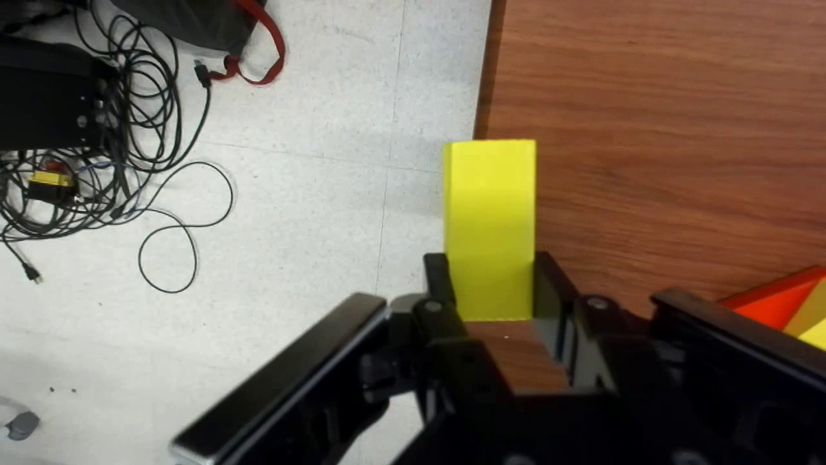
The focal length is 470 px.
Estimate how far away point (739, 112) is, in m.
0.258
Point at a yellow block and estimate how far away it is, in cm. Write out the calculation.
Location: (488, 165)
Endpoints: (489, 141), (489, 320)
Size in the image = 320 − 141 = 179 px
True size ≈ 6.1 cm
Depth = focal length × true size ÷ size in the image = 470 × 6.1 ÷ 179 = 16.0 cm
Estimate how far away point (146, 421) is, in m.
1.380
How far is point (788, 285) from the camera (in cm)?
26.5
